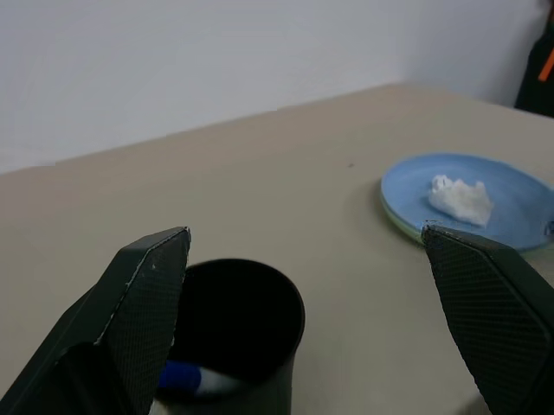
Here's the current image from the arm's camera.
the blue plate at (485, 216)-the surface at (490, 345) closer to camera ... surface at (490, 345)
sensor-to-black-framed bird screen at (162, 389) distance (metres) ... black-framed bird screen not found
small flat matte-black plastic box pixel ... small flat matte-black plastic box not found
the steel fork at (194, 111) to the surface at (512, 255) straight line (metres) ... not in view
